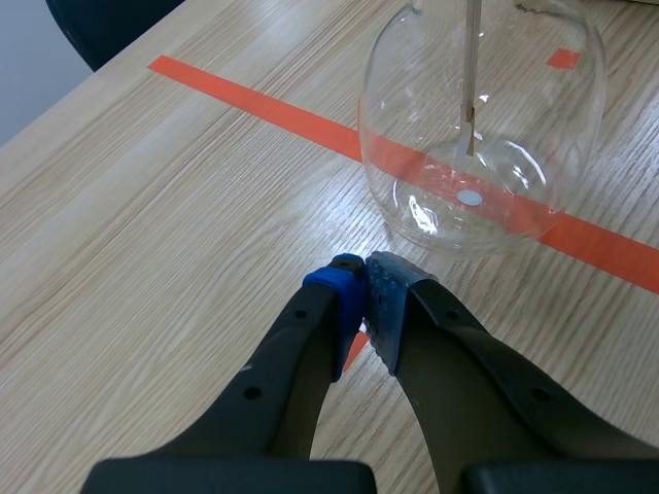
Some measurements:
Question: Can you tell how far the point at (23, 208) is from the camera in centimeters? Number only.
Answer: 30.7

Question: Depth of the point at (352, 43) from the viewer in centimeters? Number only.
Answer: 30.0

Question: How far away does the point at (80, 413) sit from the point where this was shot in centimeters? Number only.
Answer: 20.0

Question: How far off is the point at (179, 115) from whoever took this picture in centimeters? Number only.
Answer: 31.4

Question: What's the distance from my viewpoint to the point at (519, 394) in centimeters? Number only.
Answer: 6.5

Question: If I'm looking through this camera, how far away is the point at (248, 178) in centimeters? Number only.
Answer: 25.4

Question: Estimate depth: the point at (201, 383). Answer in centimeters. Number only.
Answer: 19.1

